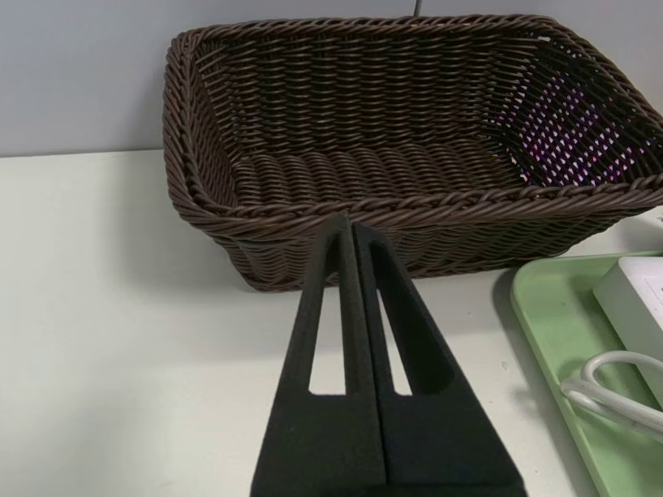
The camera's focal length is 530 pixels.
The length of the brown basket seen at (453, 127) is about 29 centimetres.
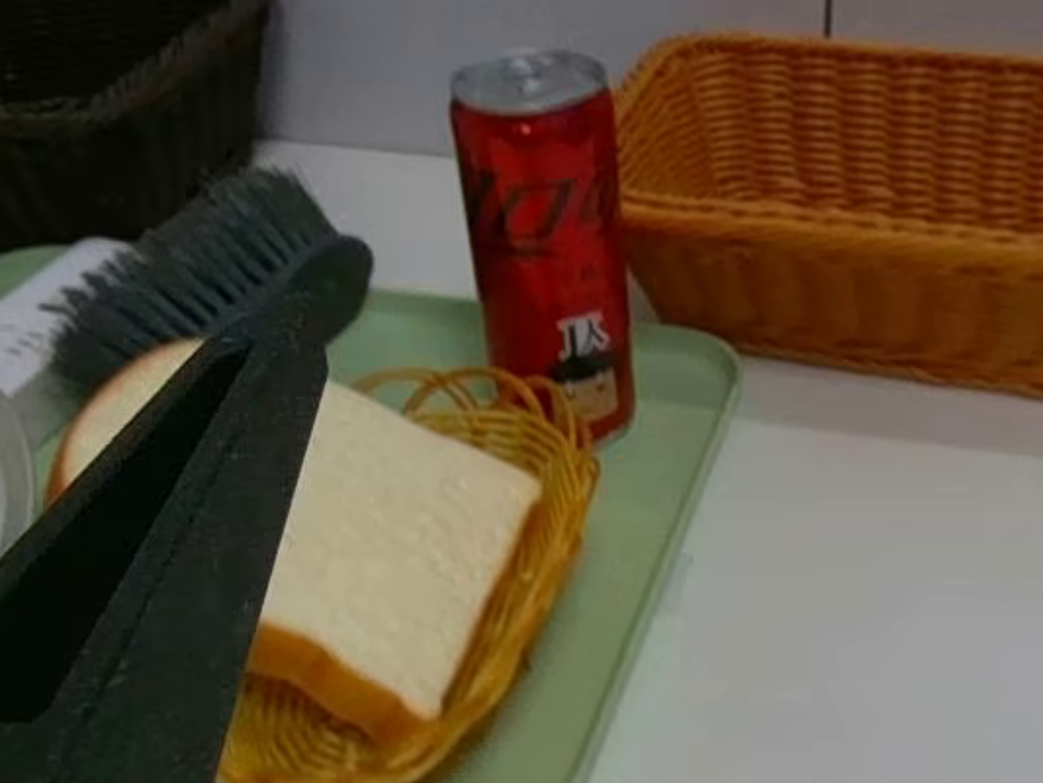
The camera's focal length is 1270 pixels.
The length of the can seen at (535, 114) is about 12 centimetres.
